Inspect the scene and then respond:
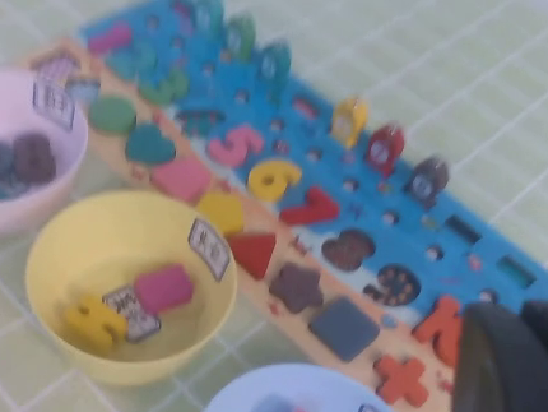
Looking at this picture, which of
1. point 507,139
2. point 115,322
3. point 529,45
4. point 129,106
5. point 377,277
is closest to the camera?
point 115,322

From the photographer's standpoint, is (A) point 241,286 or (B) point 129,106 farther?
(B) point 129,106

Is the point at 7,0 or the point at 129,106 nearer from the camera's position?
the point at 129,106

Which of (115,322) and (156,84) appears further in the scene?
(156,84)

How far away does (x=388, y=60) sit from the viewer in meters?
0.668

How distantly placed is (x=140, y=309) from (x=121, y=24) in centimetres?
27.2

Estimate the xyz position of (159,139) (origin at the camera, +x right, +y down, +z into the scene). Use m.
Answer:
(-0.082, -0.048, 0.551)

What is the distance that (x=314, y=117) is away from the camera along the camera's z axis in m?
0.600

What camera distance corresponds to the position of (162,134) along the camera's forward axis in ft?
1.823

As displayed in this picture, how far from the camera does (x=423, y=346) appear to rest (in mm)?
487

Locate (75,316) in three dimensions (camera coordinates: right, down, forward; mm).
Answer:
(-117, 66, 447)

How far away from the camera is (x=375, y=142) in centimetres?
57.2

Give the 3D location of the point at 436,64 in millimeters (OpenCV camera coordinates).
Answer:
(139, -122, 676)

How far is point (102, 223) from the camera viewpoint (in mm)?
469

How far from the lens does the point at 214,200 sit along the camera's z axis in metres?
0.523

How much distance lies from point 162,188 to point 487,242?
0.752 feet

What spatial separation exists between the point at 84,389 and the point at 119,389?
0.064 feet

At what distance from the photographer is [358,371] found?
468 mm

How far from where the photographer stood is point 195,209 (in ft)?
1.696

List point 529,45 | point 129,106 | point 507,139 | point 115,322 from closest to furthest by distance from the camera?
point 115,322
point 129,106
point 507,139
point 529,45

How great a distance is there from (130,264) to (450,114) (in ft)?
0.985

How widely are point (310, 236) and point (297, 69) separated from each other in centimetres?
17.7

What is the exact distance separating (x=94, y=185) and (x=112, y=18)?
18.0 cm
